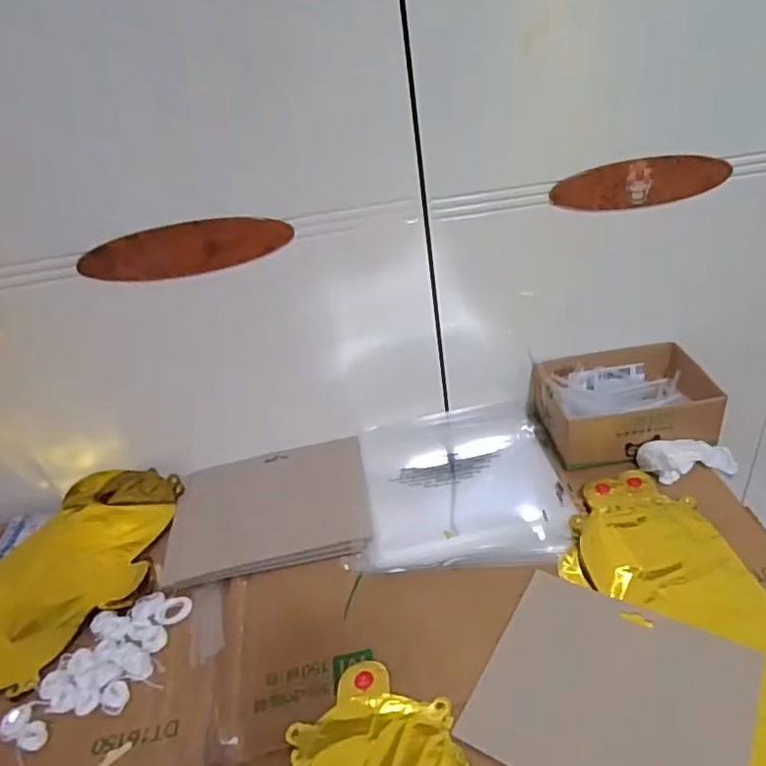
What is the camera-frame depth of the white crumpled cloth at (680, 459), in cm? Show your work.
Edge pixels: (638, 466), (731, 452)
True size parallel to the image plane ≈ 10.2 cm
Apparent size = √((731 - 638)² + (466 - 452)²) = 94 px
Focal length ≈ 590 px
Distance from the camera = focal length · true size / apparent size = 590 · 10.2 / 94 = 64.0 cm
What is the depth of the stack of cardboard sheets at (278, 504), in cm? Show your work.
Edge pixels: (166, 536), (368, 495)
True size parallel to the image plane ≈ 22.3 cm
Apparent size = √((368 - 166)² + (536 - 495)²) = 206 px
Distance from the camera = focal length · true size / apparent size = 590 · 22.3 / 206 = 63.9 cm
